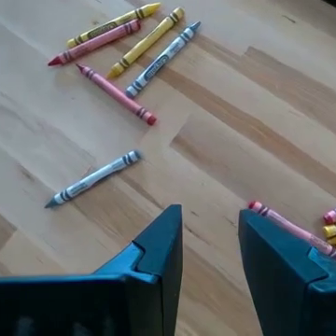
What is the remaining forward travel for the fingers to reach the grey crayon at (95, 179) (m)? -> About 0.138 metres.
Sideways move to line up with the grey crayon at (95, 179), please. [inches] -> Roughly 3.5 inches left.
